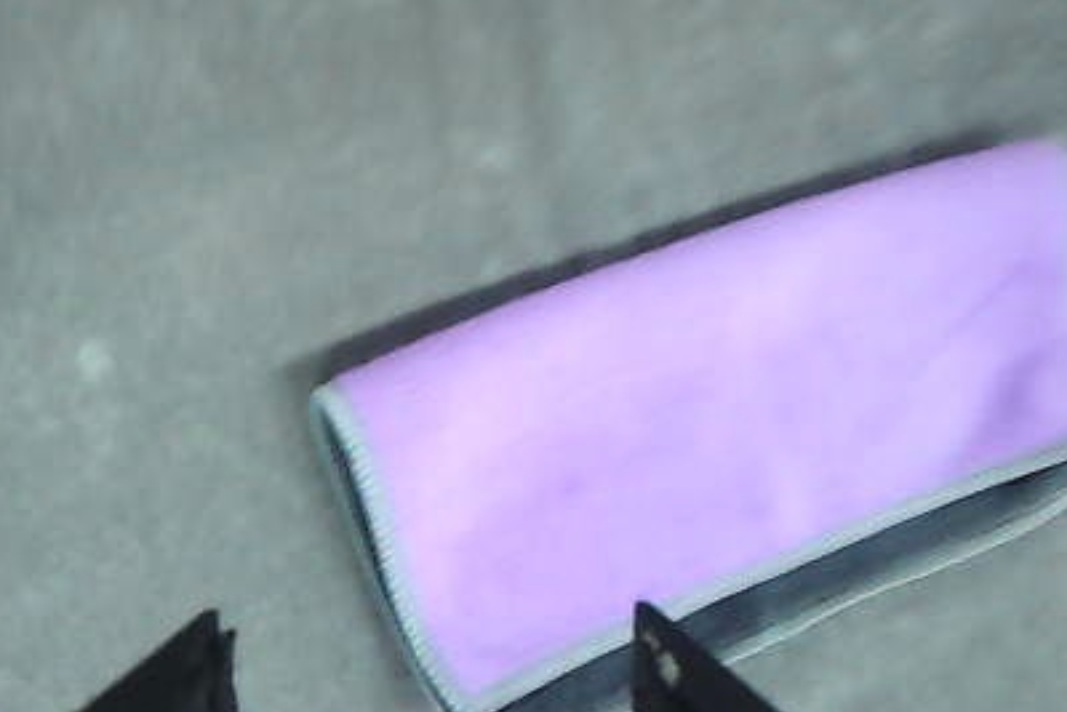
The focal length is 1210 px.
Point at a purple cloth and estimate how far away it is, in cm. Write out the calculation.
Pixel: (742, 398)
Opposite edges: (678, 242), (806, 553)
Size in pixels = sqrt((806 - 678)^2 + (553 - 242)^2) = 336 px
Actual size ≈ 10.3 cm
Distance from the camera = focal length * actual size / size in pixels = 1210 * 10.3 / 336 = 37.1 cm
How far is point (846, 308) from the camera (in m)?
0.373
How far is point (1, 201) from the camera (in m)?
0.315
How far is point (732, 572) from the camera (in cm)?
35.9
